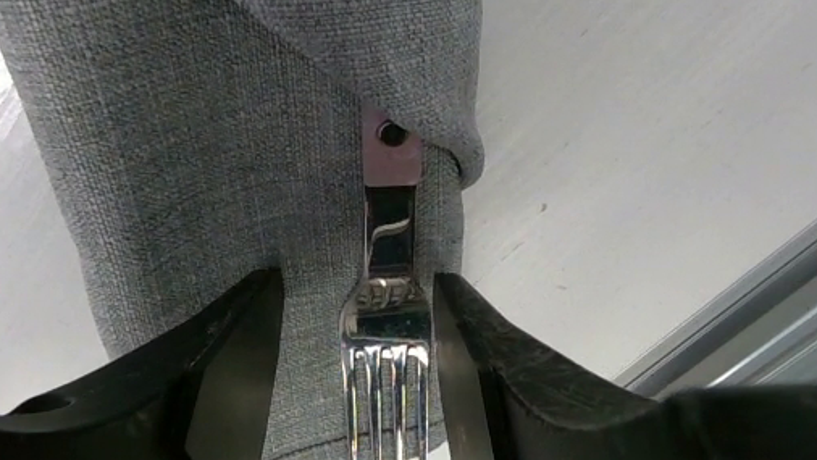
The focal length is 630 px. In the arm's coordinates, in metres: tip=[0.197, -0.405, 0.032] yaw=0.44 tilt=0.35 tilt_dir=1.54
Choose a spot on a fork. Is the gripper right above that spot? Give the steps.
Fork: pixel (385, 317)
Where the gripper would land: (356, 281)
Gap right in the picture ≈ 0.006 m
Gap up in the picture ≈ -0.006 m
Picture right, in the arm's axes = (cos(yaw), sin(yaw)) = (cos(0.44), sin(0.44)) = (0.905, 0.426)
Picture up, in the arm's axes = (-sin(yaw), cos(yaw)) = (-0.426, 0.905)
Move = gap right × picture right + gap up × picture up = 0.006 × (0.905, 0.426) + (-0.006) × (-0.426, 0.905) = (0.008, -0.003) m
New position = tip + move = (0.197, -0.405) + (0.008, -0.003) = (0.205, -0.408) m
Length of the move = √(0.008² + (-0.003)²) = 0.009 m
Lined up (within 0.02 m)? 0.009 < 0.02, so yes
